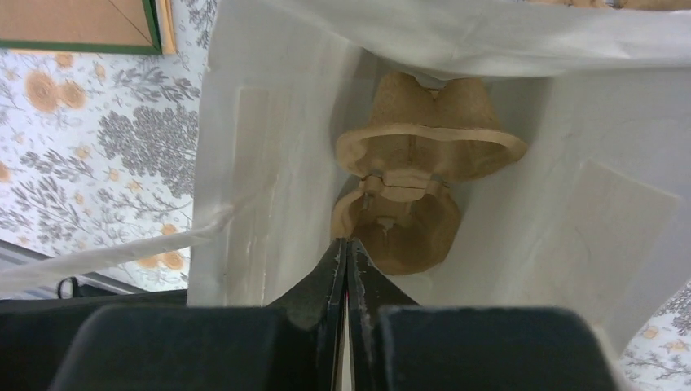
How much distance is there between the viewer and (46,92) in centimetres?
40.4

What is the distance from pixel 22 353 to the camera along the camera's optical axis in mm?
145

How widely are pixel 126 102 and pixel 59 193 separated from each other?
170 millimetres

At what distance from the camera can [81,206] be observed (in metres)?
0.45

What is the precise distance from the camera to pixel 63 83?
15.59 inches

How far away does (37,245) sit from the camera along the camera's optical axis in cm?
48.4

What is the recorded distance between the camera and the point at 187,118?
14.93 inches

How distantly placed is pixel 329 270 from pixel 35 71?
48.9cm

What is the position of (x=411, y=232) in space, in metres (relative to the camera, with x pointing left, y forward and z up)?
(-0.053, 0.296, -0.028)

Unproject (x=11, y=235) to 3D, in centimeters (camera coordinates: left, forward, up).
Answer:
(47.3, 48.8, -5.1)

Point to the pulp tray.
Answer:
(415,162)

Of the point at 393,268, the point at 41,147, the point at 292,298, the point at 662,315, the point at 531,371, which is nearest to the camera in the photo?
the point at 531,371

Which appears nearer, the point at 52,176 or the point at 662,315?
the point at 662,315

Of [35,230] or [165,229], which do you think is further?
[35,230]

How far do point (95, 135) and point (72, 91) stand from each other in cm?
5.3

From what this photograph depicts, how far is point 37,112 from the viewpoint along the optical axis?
41.6 cm

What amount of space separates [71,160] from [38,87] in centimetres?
8.8

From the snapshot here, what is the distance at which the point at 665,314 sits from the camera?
1.127 feet
